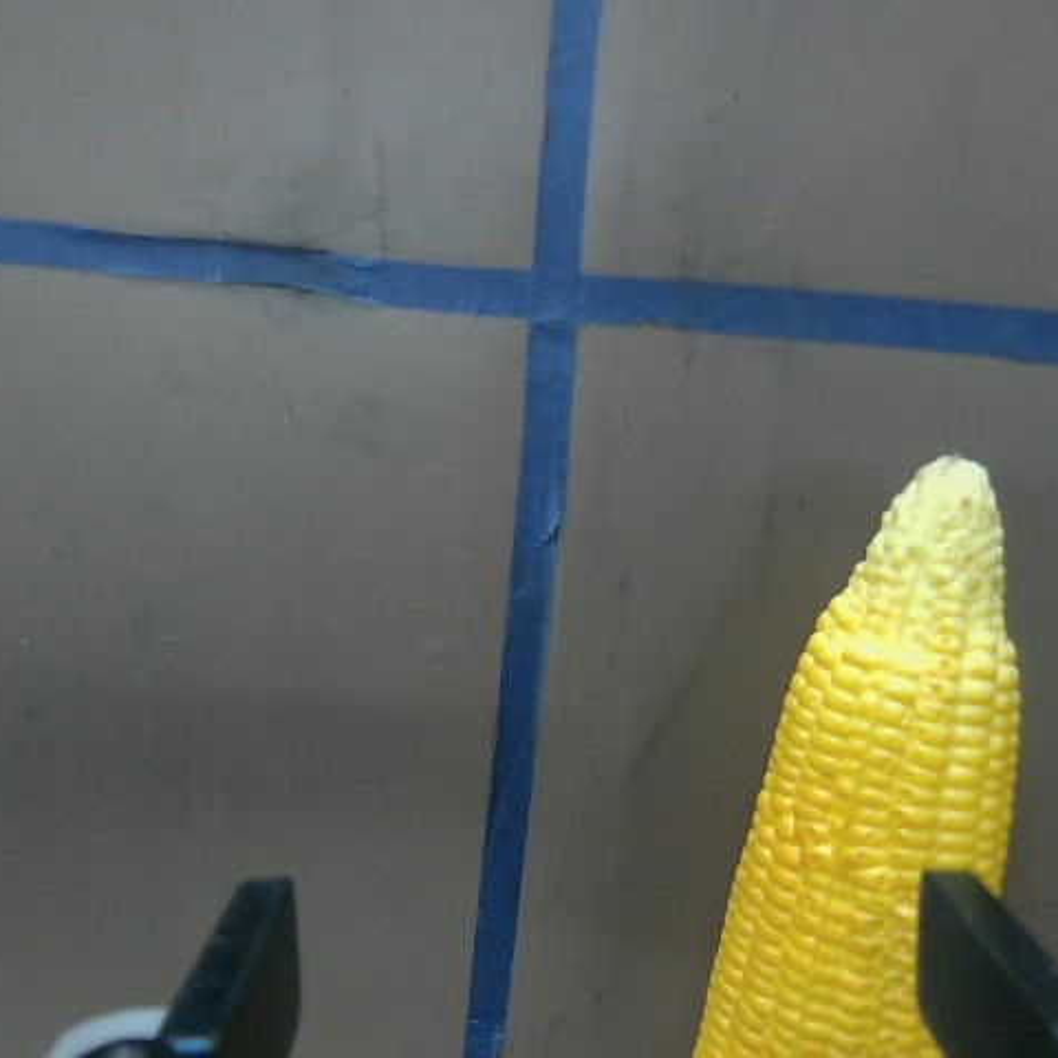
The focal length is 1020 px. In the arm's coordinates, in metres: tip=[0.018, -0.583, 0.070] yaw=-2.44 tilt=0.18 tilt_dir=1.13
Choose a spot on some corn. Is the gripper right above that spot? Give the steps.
Corn: pixel (889, 783)
Where the gripper would land: (627, 732)
Offset right in the picture ≈ 0.049 m
Offset up in the picture ≈ 0.008 m, after correcting for the viewing angle (in raw pixels, the point is below the landing spot)
Picture right, in the arm's axes = (cos(yaw), sin(yaw)) = (cos(-2.44), sin(-2.44)) = (-0.764, -0.645)
Picture up, in the arm's axes = (-sin(yaw), cos(yaw)) = (0.645, -0.764)
Move = offset right · picture right + offset up · picture up = 0.049 · (-0.764, -0.645) + 0.008 · (0.645, -0.764) = (-0.032, -0.038) m
Goal = tip + move = (0.018, -0.583) + (-0.032, -0.038) = (-0.014, -0.621) m
Length of the move = √((-0.032)² + (-0.038)²) = 0.050 m
Lined up (within 0.02 m)? 0.050 ≥ 0.02, so no
